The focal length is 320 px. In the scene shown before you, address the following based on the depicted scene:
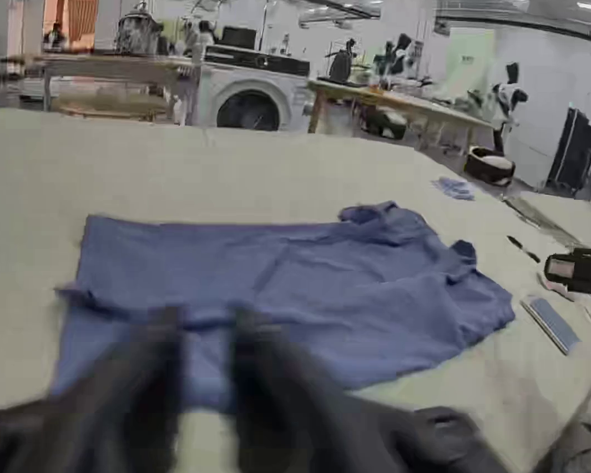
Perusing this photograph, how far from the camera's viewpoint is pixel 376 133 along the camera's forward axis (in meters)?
4.475

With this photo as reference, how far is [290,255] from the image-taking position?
49.2cm

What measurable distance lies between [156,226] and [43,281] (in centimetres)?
19.4

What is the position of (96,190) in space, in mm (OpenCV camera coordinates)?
(-351, -73, 482)

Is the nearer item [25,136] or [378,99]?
[25,136]

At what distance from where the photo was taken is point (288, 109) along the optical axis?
1.631 m

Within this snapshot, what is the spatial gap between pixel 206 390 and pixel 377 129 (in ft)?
15.297

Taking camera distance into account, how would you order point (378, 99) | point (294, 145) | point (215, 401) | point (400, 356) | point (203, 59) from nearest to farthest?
point (215, 401)
point (400, 356)
point (294, 145)
point (203, 59)
point (378, 99)

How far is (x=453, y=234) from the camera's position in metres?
0.725

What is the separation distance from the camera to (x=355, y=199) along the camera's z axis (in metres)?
0.759

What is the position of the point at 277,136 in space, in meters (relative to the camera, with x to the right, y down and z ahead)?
(-0.058, -0.357, 1.102)

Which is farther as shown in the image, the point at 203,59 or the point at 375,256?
the point at 203,59

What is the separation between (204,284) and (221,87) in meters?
1.330

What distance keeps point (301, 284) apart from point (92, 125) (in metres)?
0.784

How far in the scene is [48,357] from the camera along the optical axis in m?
0.228

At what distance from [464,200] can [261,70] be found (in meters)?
1.127

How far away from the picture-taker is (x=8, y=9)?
2714 millimetres

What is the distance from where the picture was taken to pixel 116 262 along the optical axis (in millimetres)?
361

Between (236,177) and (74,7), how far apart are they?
6.504 m

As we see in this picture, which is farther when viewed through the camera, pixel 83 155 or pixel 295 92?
pixel 295 92

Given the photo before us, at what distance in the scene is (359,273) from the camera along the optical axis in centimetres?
50.3

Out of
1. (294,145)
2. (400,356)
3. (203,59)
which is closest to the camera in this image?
(400,356)

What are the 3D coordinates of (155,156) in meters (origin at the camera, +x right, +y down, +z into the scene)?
(-0.331, -0.186, 0.684)
